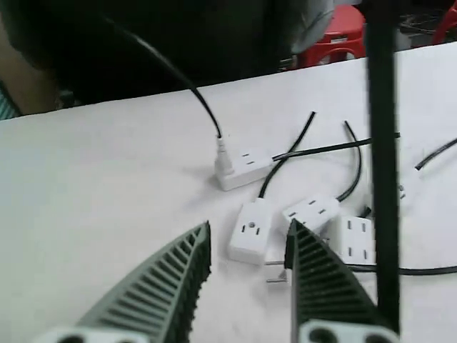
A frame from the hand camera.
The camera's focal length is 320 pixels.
Input: camera to the corded socket at [251, 164] distance pls
Measure in centimetres.
Output: It's roughly 28.2 centimetres from the lens.
Input: Tell me if the plug at [248, 244] would slide into a 5 centimetres opening without touching the sides.
Output: yep
Input: How far into the scene is the plug at [248, 244], counting from the camera, in centimetres?
Output: It's about 23.8 centimetres away.
Input: What's the straight distance from the corded socket at [251, 164] over to the plug at [248, 244], in centimetres?
Output: Approximately 7.4 centimetres.
